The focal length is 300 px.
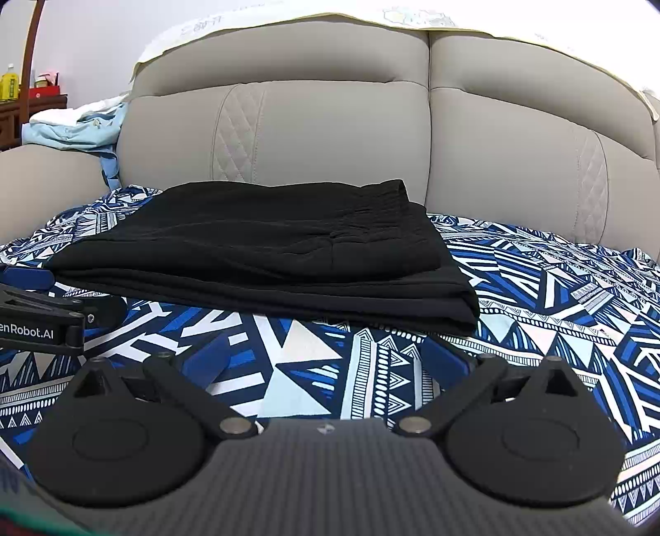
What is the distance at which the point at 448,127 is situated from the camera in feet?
1.523

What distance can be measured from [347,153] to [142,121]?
46.2 centimetres

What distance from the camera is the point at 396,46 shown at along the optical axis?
463 mm

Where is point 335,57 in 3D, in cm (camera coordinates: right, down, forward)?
(1.5, -37.5, 47.3)

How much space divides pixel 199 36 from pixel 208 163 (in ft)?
1.042

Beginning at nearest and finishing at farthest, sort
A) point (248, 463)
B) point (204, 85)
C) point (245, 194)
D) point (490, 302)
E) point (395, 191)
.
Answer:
point (248, 463)
point (490, 302)
point (395, 191)
point (245, 194)
point (204, 85)

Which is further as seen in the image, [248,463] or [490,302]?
[490,302]

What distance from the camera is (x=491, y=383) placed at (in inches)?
2.77

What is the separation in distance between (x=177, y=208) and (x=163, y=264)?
126 mm

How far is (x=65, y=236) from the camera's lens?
283mm

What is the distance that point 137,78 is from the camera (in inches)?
21.38

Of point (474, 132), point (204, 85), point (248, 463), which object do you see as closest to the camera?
point (248, 463)

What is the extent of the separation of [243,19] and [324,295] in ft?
2.055

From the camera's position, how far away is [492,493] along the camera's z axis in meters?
0.034

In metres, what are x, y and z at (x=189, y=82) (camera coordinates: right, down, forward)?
(-0.291, -0.380, 0.518)

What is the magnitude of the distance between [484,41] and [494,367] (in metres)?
0.630

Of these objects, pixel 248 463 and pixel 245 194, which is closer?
pixel 248 463

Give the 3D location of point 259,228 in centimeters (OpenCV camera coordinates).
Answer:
(-5.4, -2.7, 24.0)

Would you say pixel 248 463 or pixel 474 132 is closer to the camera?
pixel 248 463

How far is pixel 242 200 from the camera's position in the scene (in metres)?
0.307

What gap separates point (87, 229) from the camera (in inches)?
12.42

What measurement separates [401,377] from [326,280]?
72 mm

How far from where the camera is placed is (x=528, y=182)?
43.4 cm
